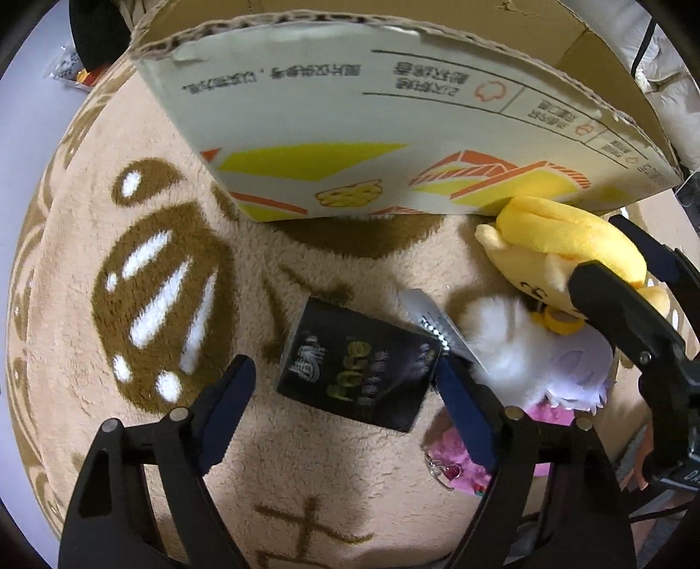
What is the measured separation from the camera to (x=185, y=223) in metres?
0.129

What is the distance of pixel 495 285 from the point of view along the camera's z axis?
14.1 cm

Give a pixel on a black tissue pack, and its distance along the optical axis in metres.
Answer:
(359, 372), 0.108 metres

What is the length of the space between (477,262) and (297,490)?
0.551ft

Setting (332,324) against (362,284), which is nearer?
(332,324)

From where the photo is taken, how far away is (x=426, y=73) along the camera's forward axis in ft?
0.133

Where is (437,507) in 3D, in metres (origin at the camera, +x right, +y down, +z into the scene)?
(0.060, 0.146, 0.126)

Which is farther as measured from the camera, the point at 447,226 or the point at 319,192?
the point at 447,226

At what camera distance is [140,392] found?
0.118 meters

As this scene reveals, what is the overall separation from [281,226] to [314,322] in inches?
2.24

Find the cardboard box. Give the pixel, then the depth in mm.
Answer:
(393, 131), 63 mm

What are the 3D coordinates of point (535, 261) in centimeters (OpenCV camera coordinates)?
(8.0, -1.0, 9.3)

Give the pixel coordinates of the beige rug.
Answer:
(73,387)

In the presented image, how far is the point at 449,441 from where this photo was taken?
11.4cm

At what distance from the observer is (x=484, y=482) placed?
8.9 centimetres

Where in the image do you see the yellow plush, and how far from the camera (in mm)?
(564, 244), 75 mm

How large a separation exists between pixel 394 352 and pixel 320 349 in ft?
0.101

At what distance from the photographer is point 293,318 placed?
13.2 cm

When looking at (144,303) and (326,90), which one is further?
(144,303)

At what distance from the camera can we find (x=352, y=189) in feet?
0.337

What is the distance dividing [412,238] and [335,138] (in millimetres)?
85
